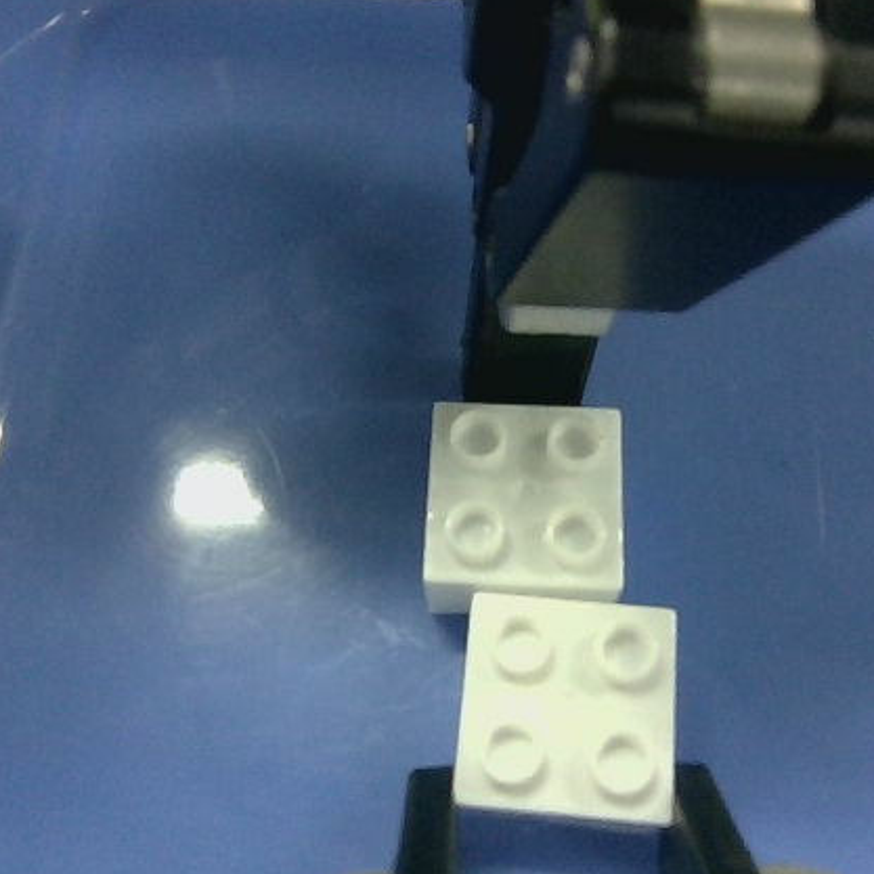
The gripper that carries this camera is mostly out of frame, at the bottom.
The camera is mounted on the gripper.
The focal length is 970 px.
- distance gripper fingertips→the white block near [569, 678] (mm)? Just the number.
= 33
